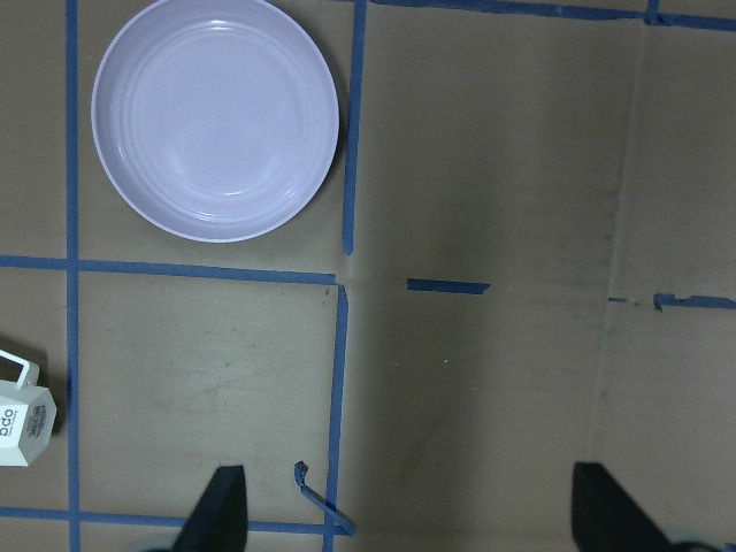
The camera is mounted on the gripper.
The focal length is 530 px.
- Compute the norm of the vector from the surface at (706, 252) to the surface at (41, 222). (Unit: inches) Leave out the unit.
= 23.2
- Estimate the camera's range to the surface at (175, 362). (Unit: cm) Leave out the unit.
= 48.2
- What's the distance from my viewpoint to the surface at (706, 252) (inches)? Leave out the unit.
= 18.8
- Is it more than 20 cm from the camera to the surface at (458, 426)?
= yes
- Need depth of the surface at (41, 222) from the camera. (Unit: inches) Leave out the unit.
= 18.3
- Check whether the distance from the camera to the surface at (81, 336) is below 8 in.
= no
